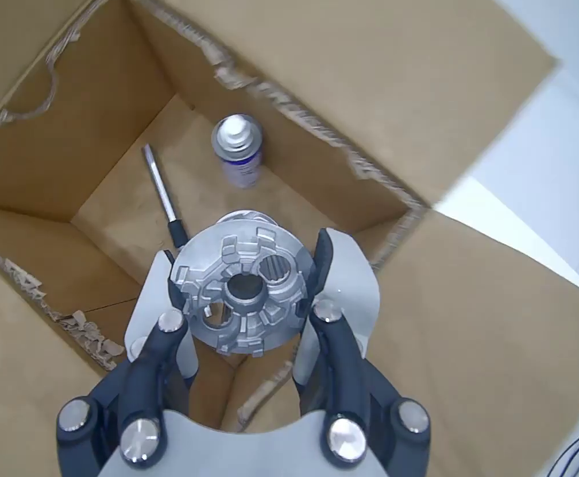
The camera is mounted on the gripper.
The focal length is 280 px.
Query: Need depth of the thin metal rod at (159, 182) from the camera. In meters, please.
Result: 0.318 m
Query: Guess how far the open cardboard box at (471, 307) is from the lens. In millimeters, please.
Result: 165 mm
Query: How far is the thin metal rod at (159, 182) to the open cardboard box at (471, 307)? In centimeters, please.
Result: 31.7 cm
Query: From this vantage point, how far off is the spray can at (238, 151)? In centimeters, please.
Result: 24.5 cm
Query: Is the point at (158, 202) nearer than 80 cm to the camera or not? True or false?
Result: True
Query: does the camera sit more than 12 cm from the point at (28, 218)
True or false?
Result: True
